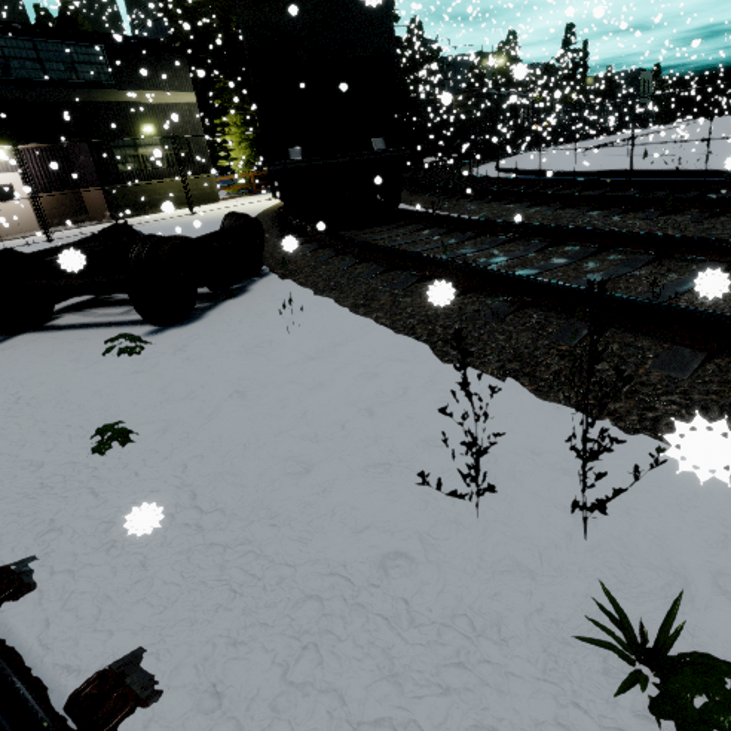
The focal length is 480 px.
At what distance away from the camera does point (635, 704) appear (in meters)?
1.35

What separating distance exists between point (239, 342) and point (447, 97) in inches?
119

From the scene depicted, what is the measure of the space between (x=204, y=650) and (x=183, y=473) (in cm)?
129

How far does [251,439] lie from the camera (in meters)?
3.03

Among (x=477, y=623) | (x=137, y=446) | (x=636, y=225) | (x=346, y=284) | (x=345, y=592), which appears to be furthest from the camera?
(x=636, y=225)

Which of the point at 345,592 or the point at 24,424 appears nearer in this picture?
the point at 345,592

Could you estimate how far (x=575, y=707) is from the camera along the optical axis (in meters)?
1.37

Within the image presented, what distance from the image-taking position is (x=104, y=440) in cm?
326

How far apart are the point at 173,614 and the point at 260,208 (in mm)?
19342

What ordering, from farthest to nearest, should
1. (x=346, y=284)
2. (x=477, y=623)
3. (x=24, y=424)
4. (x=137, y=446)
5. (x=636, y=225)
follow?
1. (x=636, y=225)
2. (x=346, y=284)
3. (x=24, y=424)
4. (x=137, y=446)
5. (x=477, y=623)

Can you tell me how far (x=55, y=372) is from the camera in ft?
15.3

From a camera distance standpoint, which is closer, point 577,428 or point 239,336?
point 577,428

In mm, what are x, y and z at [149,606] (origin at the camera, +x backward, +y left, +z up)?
(-1878, 776, -871)

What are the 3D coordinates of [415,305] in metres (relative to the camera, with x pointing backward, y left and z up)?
(-4.77, -0.52, 0.62)

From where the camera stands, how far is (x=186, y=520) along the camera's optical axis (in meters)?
2.36

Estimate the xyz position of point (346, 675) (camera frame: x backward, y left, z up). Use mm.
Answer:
(-1542, 48, -945)

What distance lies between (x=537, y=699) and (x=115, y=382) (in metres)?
3.93

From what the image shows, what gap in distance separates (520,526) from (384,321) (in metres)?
2.88

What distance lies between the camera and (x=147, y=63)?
22532mm

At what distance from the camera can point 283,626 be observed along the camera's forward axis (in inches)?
68.6

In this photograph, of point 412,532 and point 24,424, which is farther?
point 24,424

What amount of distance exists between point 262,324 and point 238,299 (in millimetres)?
1320

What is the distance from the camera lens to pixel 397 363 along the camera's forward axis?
3708mm
